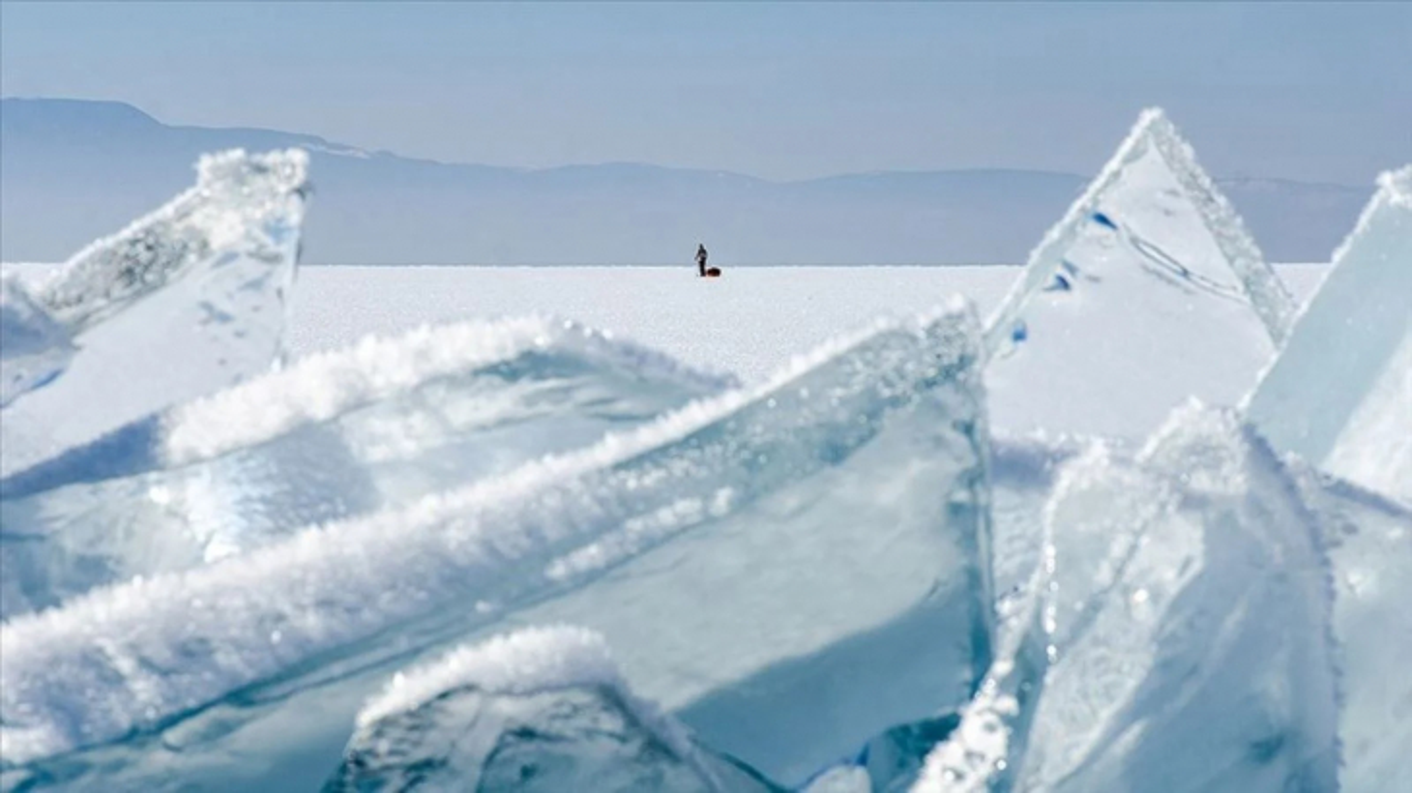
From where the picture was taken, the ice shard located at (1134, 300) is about 13 ft away.
